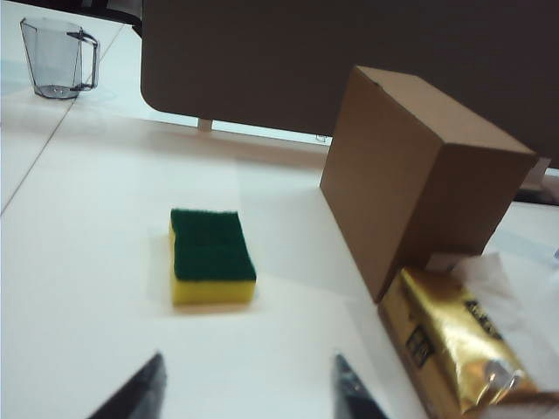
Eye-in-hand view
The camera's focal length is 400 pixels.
left or right from the jaws to the sponge seen at (212,271): Left
the brown box seen at (422,176) left-right offset from the gripper axis: Right 0.119 meters
end effector to the sponge seen at (212,271) axial: 0.207 meters
fingers to the brown box seen at (422,176) forward along the approach axis: 0.238 meters
